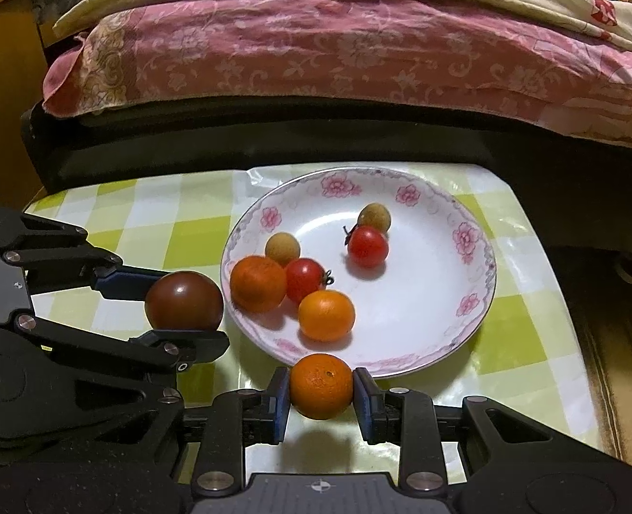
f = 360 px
- the green-and-white checked tablecloth seen at 152,234 depth beyond the small round orange citrus fruit seen at 321,386: 6.8 inches
- the green-and-white checked tablecloth seen at 152,234 to the small round orange citrus fruit seen at 321,386 straight line: 9.5 inches
- the spot at pixel 59,381 depth value: 3.2 inches
